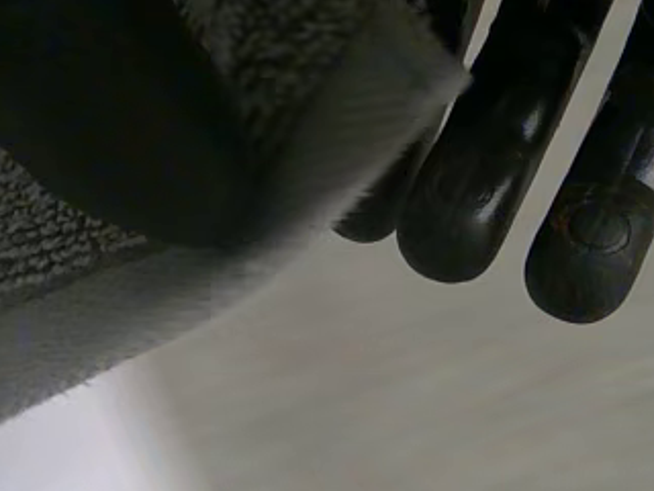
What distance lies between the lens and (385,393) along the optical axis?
1.876 feet

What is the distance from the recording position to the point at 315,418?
58.6 cm

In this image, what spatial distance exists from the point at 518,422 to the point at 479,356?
0.053 meters

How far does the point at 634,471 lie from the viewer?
0.537m

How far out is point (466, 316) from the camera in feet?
1.811

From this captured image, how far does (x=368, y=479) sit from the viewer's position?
0.582m

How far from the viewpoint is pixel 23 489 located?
0.454 m

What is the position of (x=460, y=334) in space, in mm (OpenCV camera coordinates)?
(93, 62, 554)

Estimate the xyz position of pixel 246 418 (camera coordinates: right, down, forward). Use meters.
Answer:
(-0.060, 0.130, 0.598)

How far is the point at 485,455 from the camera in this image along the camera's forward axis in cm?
56.0

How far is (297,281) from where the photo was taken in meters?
0.576

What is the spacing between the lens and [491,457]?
0.559m

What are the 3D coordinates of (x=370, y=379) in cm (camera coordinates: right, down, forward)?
(3.1, 9.6, 57.3)
